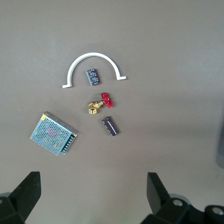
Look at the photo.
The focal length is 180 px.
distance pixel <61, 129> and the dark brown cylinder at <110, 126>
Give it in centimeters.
15.8

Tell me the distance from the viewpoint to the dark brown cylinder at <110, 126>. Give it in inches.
22.6

